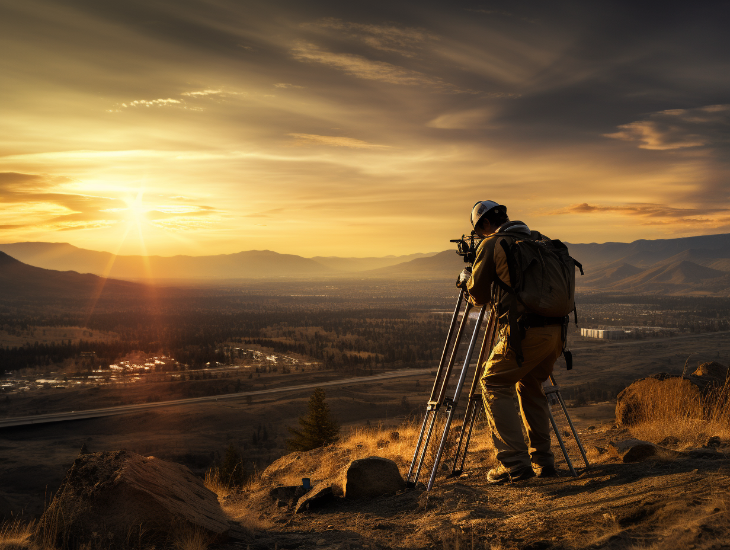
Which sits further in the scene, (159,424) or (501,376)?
(159,424)

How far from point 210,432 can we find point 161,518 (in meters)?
36.3

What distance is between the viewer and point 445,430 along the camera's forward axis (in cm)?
531

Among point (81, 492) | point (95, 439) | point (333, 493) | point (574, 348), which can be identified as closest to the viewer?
point (81, 492)

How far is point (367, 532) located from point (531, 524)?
62.3 inches

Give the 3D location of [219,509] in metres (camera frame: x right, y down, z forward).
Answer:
(-1.70, 2.74, 5.77)

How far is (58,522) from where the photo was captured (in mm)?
4719

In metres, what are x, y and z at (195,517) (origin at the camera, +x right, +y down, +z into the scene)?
(-1.70, 2.42, 4.93)

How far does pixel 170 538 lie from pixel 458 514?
2.72 metres

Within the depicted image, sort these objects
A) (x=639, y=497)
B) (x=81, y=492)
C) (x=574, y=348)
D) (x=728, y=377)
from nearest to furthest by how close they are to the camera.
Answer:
(x=639, y=497) < (x=81, y=492) < (x=728, y=377) < (x=574, y=348)

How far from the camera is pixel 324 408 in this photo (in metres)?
21.1

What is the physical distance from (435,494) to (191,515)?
2.51 meters

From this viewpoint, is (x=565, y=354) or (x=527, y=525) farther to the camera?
(x=565, y=354)

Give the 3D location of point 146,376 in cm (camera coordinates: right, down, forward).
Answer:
(-2999, 1384, 6750)

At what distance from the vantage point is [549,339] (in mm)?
4871

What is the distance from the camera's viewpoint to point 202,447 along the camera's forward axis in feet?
113

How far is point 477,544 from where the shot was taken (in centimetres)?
384

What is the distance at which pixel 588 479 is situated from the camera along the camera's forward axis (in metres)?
4.84

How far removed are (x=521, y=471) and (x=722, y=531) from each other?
2.29 m

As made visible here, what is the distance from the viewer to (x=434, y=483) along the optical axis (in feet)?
19.5

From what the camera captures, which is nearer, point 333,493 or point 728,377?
point 333,493

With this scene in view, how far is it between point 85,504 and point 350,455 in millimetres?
5456

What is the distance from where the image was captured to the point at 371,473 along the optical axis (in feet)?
19.6
